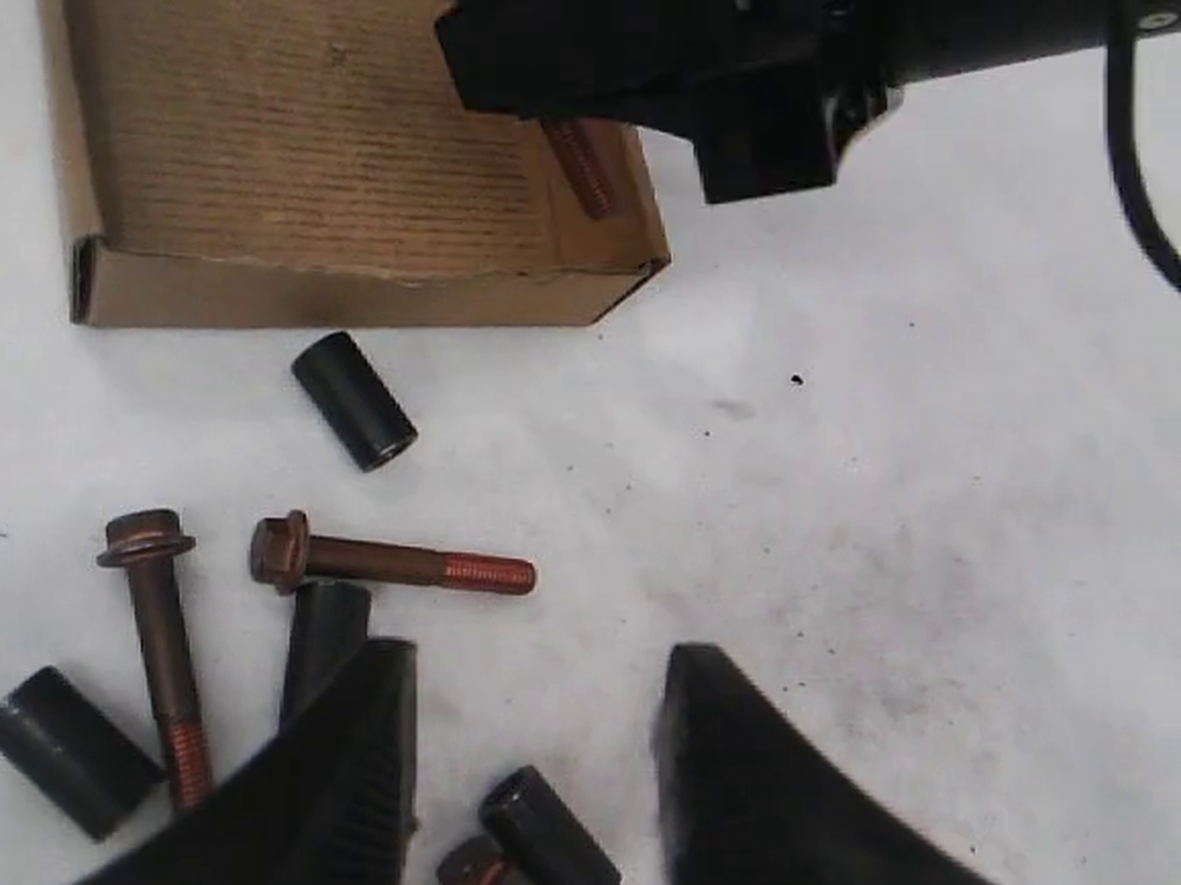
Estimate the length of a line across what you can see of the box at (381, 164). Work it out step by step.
Physical size ≈ 15.4 cm
Edge pixels: (60, 164), (643, 164)
Size in the image = 643 − 60 = 583 px
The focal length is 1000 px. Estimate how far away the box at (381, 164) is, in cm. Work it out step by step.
Depth = focal length × physical size / size in the image = 1000 × 15.4 / 583 = 26.4 cm
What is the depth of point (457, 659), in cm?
25.8
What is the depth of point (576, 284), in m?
0.28
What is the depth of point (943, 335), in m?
0.39
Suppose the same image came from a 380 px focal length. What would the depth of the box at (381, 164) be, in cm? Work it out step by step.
Depth = focal length × physical size / size in the image = 380 × 15.4 / 583 = 10.0 cm
